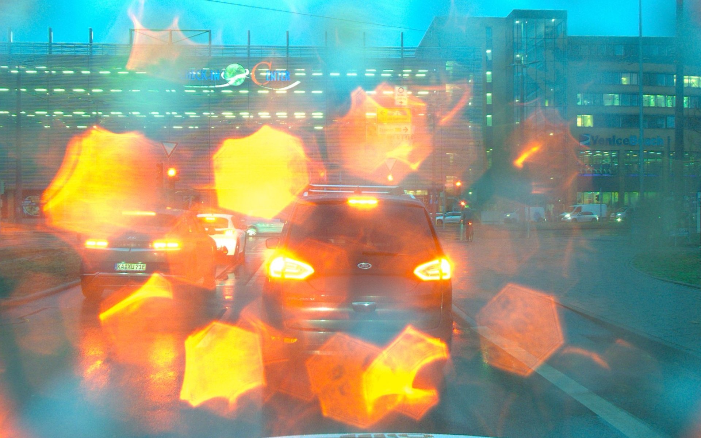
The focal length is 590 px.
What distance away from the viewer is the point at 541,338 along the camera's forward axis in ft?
25.1

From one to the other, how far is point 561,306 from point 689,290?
2.49 m

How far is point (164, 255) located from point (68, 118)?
261 ft

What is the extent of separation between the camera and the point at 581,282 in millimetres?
11845

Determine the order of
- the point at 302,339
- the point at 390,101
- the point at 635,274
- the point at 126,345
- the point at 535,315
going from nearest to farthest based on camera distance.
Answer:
the point at 302,339 → the point at 535,315 → the point at 126,345 → the point at 635,274 → the point at 390,101

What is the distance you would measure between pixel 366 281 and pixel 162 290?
6150 mm

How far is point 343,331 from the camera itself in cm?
504

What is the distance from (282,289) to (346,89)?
23.1 meters

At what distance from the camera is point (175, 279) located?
33.3 feet

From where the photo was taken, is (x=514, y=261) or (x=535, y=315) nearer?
(x=535, y=315)

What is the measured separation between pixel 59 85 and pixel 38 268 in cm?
7492

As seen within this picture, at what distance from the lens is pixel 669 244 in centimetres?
2142

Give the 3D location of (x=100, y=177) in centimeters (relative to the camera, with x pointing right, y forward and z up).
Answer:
(-2345, 5413, 328)

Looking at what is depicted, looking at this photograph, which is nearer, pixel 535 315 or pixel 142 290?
pixel 535 315

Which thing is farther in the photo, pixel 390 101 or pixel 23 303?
pixel 390 101

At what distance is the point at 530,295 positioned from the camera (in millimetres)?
10903

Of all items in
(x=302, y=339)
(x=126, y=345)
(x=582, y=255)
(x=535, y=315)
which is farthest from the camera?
(x=582, y=255)

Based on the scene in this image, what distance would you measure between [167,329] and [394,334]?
6204 millimetres

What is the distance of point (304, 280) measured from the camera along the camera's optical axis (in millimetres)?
5061

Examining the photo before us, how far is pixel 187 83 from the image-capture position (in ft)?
84.5

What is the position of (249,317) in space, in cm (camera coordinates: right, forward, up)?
(-90, 496, -82)

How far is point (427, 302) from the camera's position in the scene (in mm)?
5093

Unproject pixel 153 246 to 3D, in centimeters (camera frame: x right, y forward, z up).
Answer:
(-348, 1011, -51)
